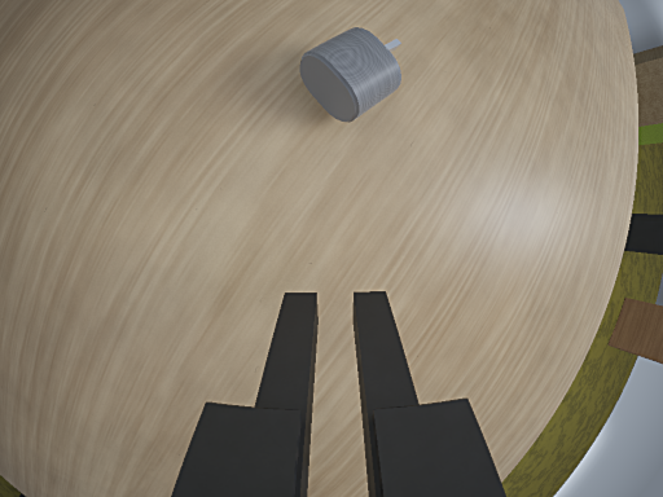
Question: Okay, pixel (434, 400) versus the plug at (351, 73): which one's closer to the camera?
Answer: plug at (351, 73)

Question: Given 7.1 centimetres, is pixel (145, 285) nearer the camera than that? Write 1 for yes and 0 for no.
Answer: 0

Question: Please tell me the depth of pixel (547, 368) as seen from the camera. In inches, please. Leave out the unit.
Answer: 9.5

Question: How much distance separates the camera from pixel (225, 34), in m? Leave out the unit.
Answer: 0.139

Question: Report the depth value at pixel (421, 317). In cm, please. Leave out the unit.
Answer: 18.8

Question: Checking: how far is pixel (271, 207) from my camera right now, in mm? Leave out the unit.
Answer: 157

